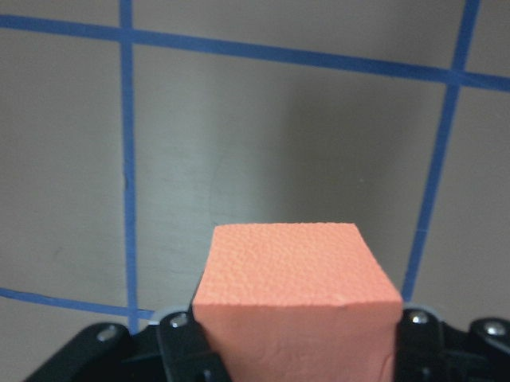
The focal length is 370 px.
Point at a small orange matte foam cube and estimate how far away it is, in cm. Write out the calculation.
Pixel: (296, 304)
Endpoints: (194, 302), (401, 302)
Size in pixels = 401 - 194 = 207 px
Actual size ≈ 5.8 cm
Distance from the camera = focal length * actual size / size in pixels = 370 * 5.8 / 207 = 10.4 cm
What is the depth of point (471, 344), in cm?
9.5
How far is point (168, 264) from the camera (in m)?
0.322
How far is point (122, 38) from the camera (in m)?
0.268
